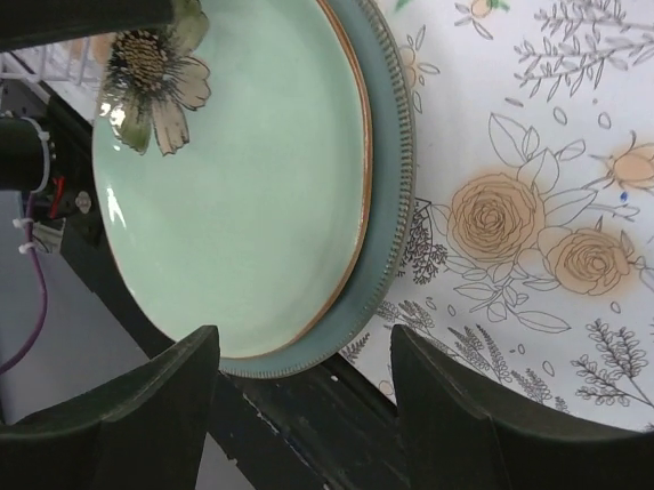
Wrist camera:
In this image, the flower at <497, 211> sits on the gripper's right.
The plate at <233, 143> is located 5.0 inches from the end effector's fingertips.
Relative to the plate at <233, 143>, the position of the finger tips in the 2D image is lower.
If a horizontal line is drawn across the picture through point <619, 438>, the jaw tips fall above it.
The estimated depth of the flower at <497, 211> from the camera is 7.7 inches.
